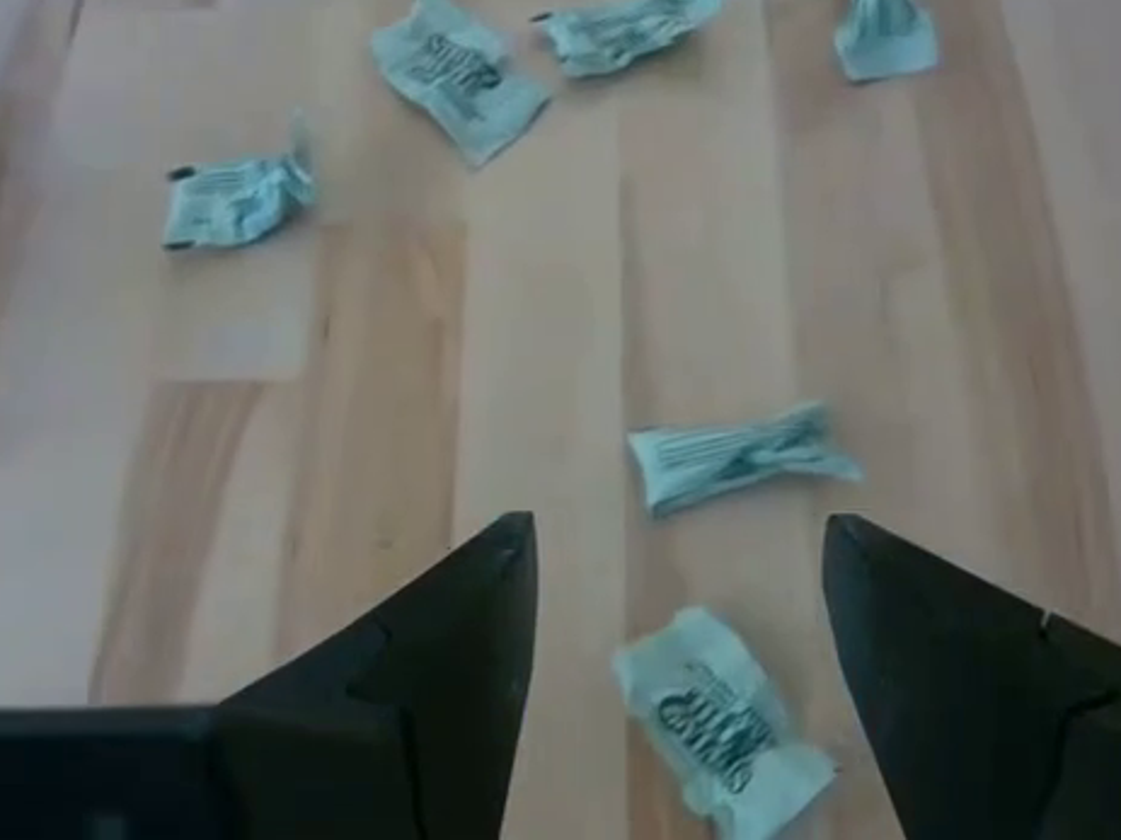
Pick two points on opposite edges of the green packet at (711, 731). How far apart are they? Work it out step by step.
True span ~ 3.0 cm
Endpoints: (668, 764), (772, 686)
Span in pixels = sqrt((772 - 668)**2 + (764 - 686)**2) = 130 px
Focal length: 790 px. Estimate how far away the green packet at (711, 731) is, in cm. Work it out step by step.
Distance from the camera = focal length * true span / span in pixels = 790 * 3.0 / 130 = 18.2 cm
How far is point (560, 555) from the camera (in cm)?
19.6
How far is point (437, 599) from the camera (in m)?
0.078
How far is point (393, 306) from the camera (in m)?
0.217
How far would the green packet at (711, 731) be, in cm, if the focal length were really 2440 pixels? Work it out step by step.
Distance from the camera = focal length * true span / span in pixels = 2440 * 3.0 / 130 = 56.3 cm
